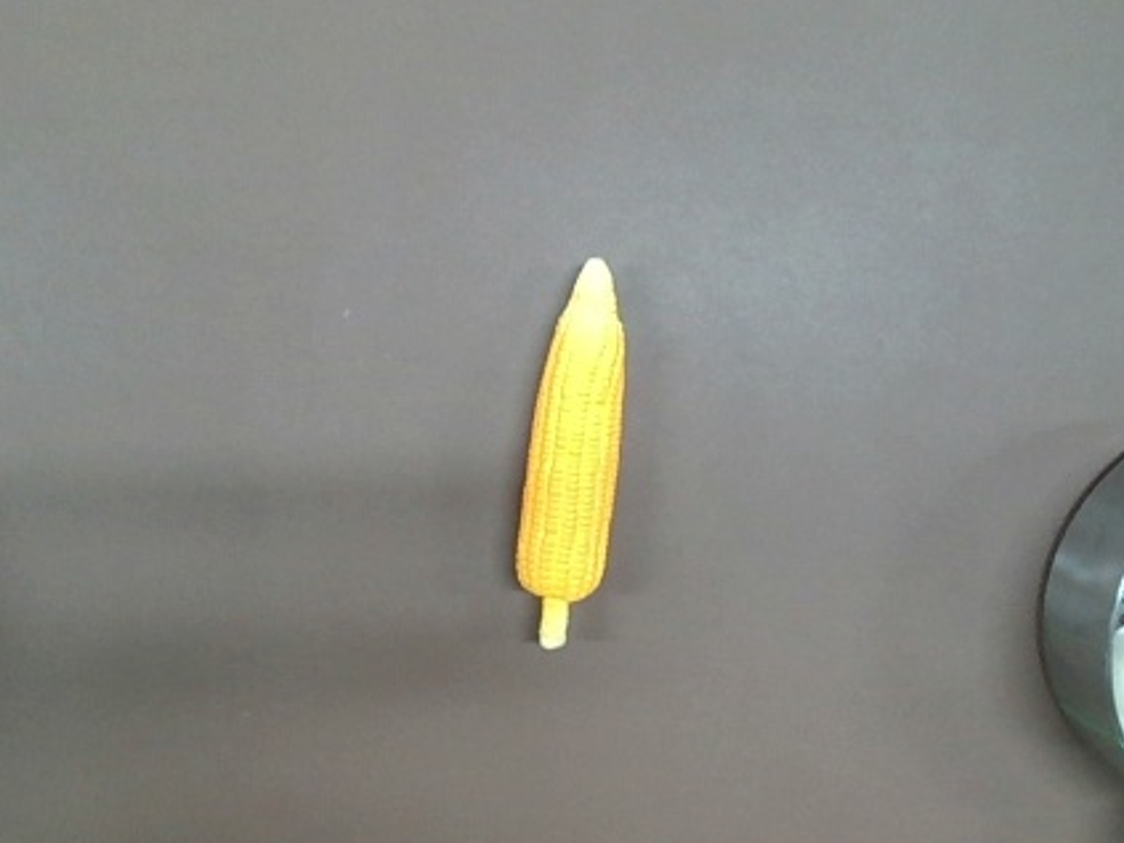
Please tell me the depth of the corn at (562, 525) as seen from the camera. approx. 547 millimetres
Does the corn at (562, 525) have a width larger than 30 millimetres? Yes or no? yes
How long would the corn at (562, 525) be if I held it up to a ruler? approx. 212 millimetres
